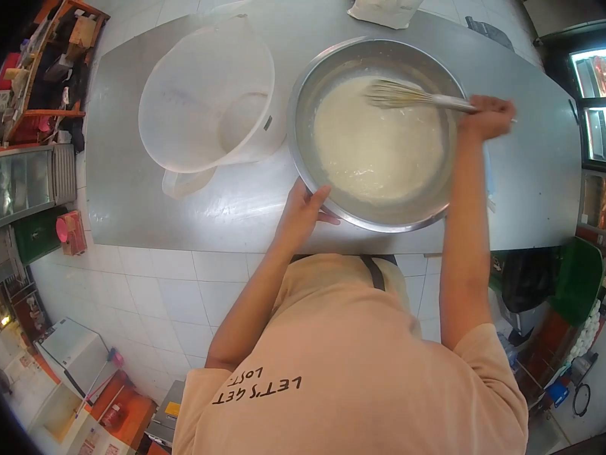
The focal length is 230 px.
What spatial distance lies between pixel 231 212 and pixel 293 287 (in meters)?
0.232

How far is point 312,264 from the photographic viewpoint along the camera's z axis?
19.89 inches

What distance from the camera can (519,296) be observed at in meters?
0.668

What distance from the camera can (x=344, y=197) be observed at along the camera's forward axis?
480 mm

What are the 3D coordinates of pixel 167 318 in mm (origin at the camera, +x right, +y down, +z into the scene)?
(-1156, 760, 1618)

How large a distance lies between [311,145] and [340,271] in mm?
266

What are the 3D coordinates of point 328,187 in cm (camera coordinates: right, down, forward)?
(4.0, -6.4, 37.3)

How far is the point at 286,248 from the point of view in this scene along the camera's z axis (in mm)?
354

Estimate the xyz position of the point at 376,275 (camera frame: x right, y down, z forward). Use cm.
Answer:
(14.4, 9.5, 43.9)

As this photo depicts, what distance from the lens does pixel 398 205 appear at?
0.480 metres

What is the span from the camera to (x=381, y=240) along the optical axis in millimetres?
631

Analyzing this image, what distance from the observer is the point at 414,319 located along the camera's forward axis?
0.341 metres

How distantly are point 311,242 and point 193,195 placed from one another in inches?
13.02

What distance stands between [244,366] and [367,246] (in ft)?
1.536

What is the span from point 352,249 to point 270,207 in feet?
0.803

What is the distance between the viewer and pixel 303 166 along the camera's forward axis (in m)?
0.382

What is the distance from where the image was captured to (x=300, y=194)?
370 mm
